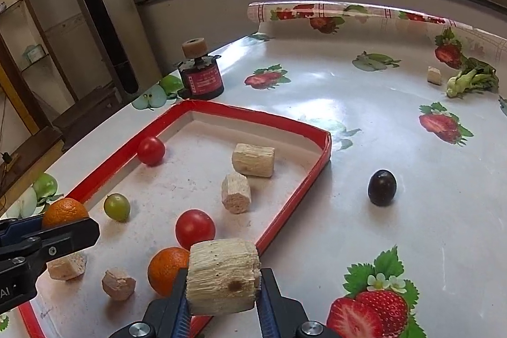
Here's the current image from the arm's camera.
Before I do anything, I need to know how wide the pale sugarcane chunk at [224, 275] is. I need it in centimetres.
2.8 cm
Length of the straight line joining the green grape at [115, 204] and the pale sugarcane chunk at [224, 275] (centimetres)?
18.8 cm
